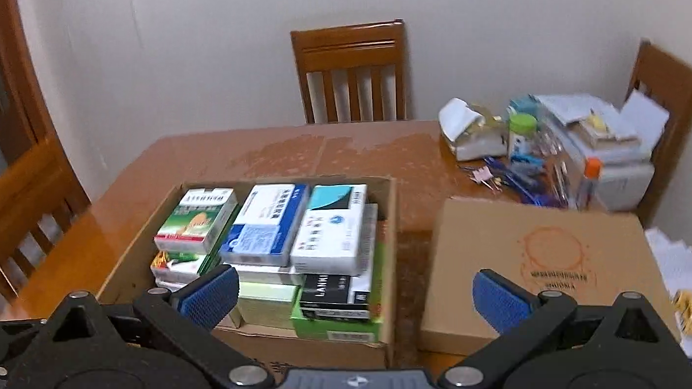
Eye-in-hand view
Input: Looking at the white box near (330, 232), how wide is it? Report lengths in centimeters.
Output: Probably around 6.2 centimeters.
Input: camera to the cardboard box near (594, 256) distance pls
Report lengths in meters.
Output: Around 0.366 meters.
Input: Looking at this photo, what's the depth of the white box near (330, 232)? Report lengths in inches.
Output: Depth: 13.9 inches.
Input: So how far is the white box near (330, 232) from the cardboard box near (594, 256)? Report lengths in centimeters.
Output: Around 31.5 centimeters.
